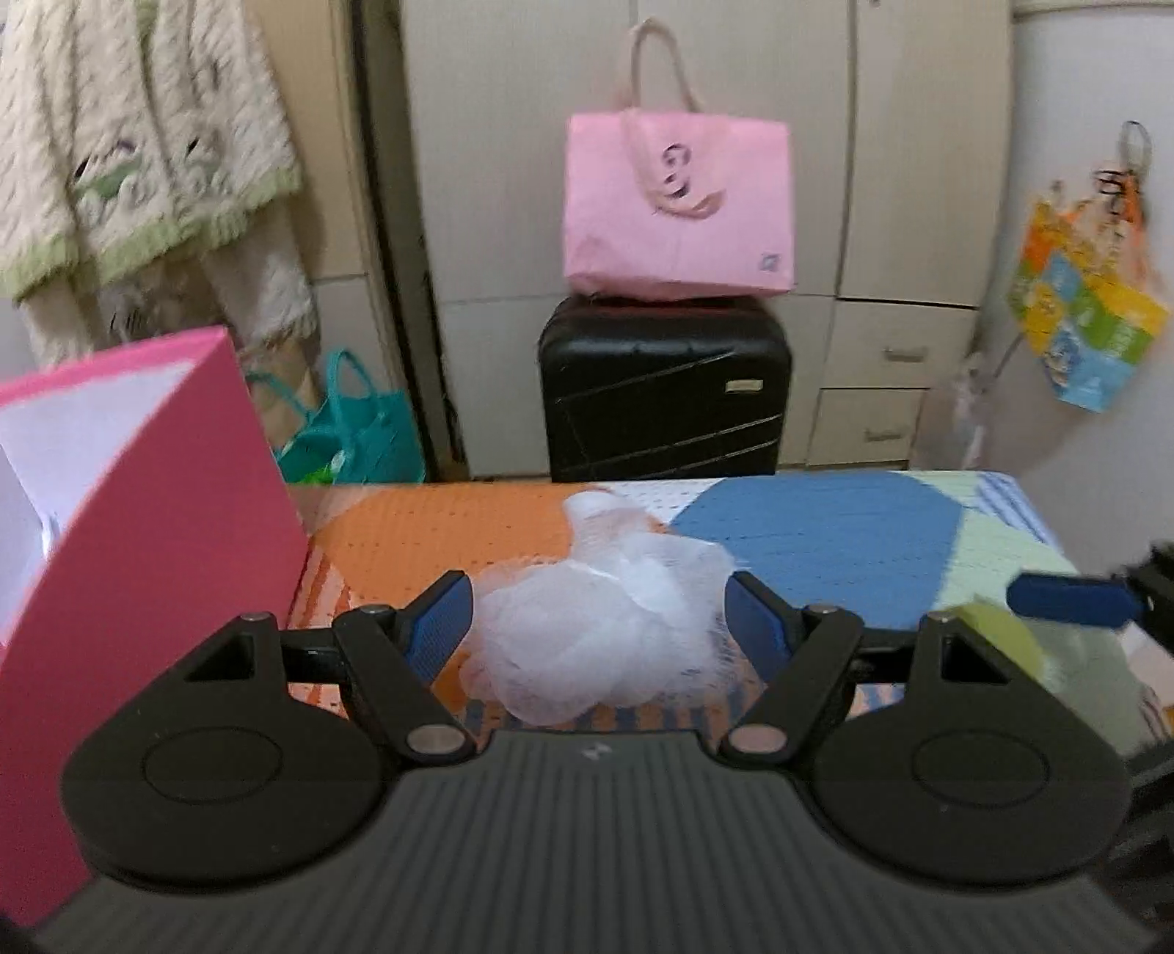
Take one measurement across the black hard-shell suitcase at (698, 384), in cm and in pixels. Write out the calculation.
Physical span ≈ 34.2 cm
Edges: (541, 389), (790, 382)
Span in pixels = √((790 − 541)² + (389 − 382)²) = 249 px
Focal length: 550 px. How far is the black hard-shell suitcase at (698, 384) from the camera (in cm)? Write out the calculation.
Distance from the camera = focal length × physical span ÷ span in pixels = 550 × 34.2 ÷ 249 = 75.5 cm
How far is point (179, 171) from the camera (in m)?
0.560
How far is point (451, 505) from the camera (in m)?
0.251
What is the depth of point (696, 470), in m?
0.785
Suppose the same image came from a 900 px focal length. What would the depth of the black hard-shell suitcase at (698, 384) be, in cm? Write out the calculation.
Distance from the camera = focal length × physical span ÷ span in pixels = 900 × 34.2 ÷ 249 = 123.6 cm
